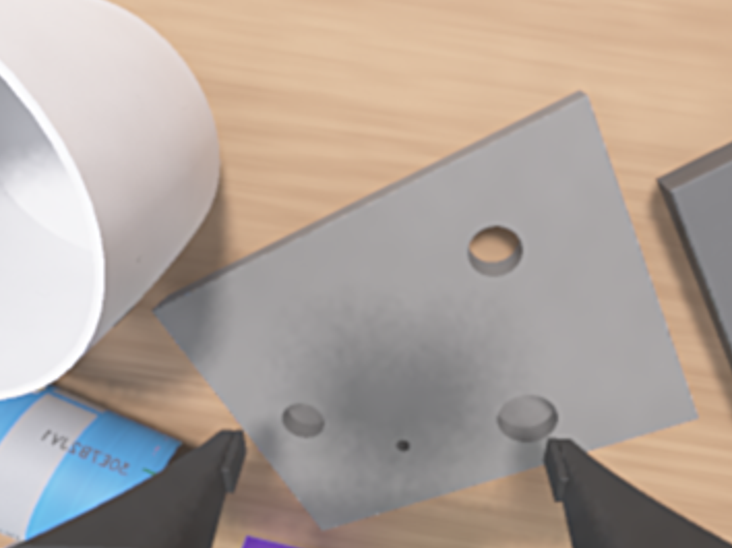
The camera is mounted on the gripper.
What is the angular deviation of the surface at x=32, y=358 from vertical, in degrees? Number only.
1
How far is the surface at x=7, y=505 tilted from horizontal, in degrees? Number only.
15
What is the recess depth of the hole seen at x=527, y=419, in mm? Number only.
8
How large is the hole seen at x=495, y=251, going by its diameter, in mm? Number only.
16
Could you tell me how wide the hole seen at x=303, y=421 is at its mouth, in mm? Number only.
16
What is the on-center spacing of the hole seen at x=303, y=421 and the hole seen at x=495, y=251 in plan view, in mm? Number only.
91
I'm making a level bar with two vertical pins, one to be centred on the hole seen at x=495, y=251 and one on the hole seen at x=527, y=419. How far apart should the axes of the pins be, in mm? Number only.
62
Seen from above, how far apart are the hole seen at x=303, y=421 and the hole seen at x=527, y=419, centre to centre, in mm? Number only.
79
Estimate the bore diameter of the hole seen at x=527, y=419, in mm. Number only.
20
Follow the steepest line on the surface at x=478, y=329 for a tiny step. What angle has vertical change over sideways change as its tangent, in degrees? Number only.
0
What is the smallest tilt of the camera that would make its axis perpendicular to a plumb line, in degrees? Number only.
65
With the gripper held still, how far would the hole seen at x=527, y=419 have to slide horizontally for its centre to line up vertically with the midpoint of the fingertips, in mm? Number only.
45
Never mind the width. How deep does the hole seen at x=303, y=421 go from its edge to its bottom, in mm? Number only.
8
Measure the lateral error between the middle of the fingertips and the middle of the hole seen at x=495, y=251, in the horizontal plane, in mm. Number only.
50
